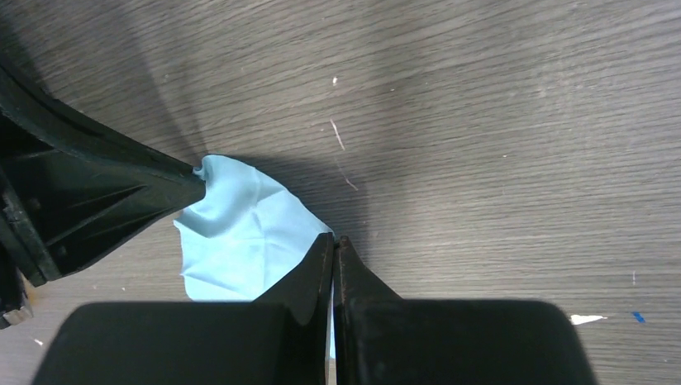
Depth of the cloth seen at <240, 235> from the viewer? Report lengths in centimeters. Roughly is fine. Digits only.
22
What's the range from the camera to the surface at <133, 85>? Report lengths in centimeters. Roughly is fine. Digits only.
20
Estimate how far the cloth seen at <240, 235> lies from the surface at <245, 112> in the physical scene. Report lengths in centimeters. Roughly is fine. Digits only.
8
